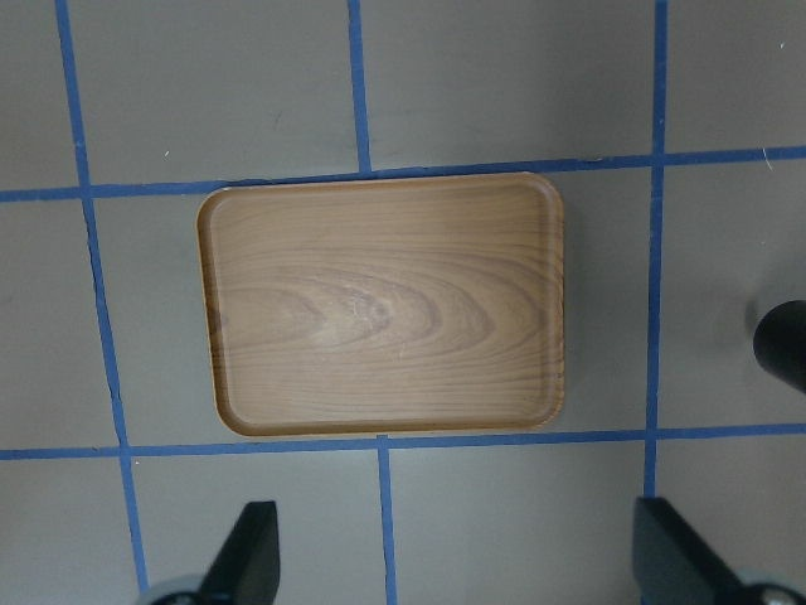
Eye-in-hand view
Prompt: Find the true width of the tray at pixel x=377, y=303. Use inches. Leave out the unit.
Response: 12

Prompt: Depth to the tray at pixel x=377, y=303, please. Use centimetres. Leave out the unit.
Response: 51

